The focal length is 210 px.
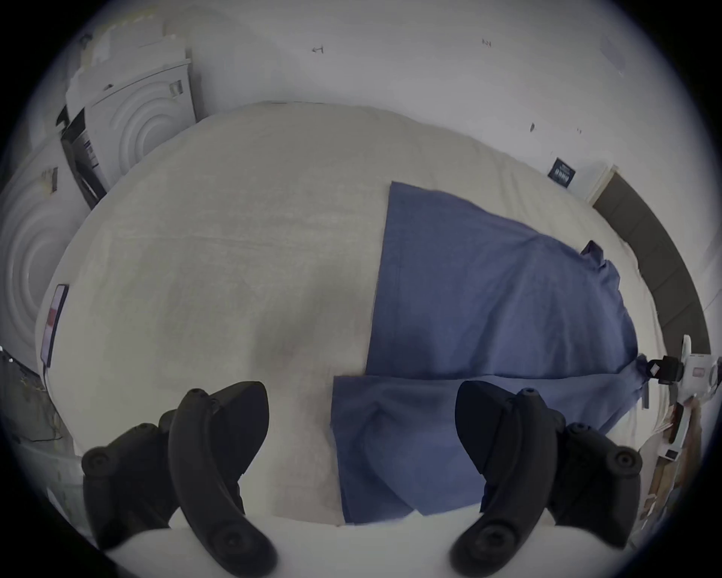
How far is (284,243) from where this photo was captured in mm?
214

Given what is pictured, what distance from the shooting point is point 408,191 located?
28.7 centimetres

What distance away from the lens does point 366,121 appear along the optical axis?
1.613 feet

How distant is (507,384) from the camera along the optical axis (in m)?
0.161

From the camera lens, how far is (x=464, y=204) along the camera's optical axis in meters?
0.296

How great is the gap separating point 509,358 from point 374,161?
0.356 metres

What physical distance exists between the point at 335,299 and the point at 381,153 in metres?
0.325

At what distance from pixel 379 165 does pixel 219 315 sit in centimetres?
32.8

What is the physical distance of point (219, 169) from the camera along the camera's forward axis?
0.287 metres

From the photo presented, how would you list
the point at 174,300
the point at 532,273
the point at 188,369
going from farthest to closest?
the point at 532,273 → the point at 174,300 → the point at 188,369

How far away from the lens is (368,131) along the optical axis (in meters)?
0.429

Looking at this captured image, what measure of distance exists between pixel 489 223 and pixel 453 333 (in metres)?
0.205

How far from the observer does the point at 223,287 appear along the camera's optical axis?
0.179 metres

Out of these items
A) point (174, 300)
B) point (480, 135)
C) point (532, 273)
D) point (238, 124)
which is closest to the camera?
point (174, 300)

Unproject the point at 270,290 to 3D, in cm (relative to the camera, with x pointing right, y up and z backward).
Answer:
(-8.3, 0.0, -18.5)

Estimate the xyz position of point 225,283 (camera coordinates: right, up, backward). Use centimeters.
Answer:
(-13.2, 0.7, -18.2)

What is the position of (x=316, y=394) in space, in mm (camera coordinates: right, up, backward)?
(-34, -78, -146)

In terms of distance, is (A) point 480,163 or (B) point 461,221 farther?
(A) point 480,163

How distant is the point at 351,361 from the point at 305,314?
0.183 feet

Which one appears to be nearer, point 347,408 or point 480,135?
point 347,408

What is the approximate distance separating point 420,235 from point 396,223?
3.1 cm

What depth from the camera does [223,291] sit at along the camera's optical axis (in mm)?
177
